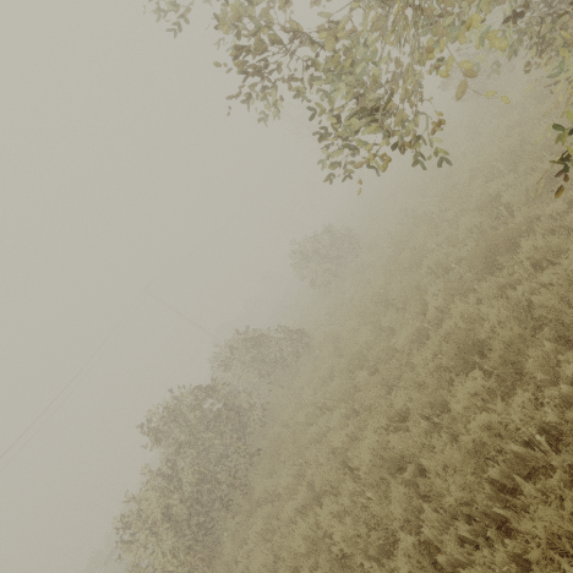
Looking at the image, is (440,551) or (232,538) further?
(232,538)

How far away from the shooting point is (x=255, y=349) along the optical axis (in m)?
15.0

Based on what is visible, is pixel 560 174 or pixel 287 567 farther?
pixel 287 567

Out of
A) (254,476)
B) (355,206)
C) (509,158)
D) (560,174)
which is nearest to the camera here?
(560,174)

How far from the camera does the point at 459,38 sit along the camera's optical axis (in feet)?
12.4

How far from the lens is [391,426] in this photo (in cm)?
648

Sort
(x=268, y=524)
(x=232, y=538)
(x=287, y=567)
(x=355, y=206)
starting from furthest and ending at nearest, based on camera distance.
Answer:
(x=355, y=206) > (x=232, y=538) > (x=268, y=524) > (x=287, y=567)

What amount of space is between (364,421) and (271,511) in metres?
2.92

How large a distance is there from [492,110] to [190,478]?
14917 mm

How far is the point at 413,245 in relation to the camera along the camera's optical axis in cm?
1203

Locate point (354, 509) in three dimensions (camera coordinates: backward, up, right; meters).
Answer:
(-6.07, -3.62, 1.08)

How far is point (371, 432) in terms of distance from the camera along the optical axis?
256 inches

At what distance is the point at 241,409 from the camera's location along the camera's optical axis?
39.6 ft

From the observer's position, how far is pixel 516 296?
18.5ft

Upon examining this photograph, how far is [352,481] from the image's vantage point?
246 inches

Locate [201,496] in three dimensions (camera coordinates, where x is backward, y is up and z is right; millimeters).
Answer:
(-9774, -5639, -2288)

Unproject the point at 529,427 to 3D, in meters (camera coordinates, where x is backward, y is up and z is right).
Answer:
(-3.88, -1.39, 2.33)

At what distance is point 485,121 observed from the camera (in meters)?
14.0

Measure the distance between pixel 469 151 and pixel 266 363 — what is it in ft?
31.2

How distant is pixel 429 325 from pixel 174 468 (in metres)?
8.30

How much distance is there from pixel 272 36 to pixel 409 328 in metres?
5.76

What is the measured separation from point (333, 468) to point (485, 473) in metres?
3.13
